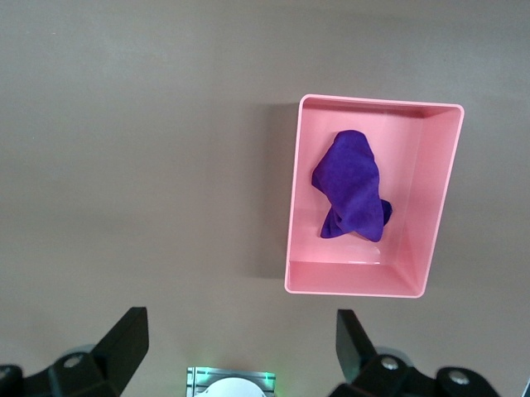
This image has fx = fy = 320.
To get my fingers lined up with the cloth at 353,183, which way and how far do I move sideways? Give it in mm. Right by 162 mm.
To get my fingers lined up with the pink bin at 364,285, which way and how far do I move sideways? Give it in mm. Right by 187 mm.
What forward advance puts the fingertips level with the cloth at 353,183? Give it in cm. 39.3 cm.
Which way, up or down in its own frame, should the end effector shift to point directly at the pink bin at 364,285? Down.
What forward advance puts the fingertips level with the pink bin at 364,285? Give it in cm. 38.4 cm.
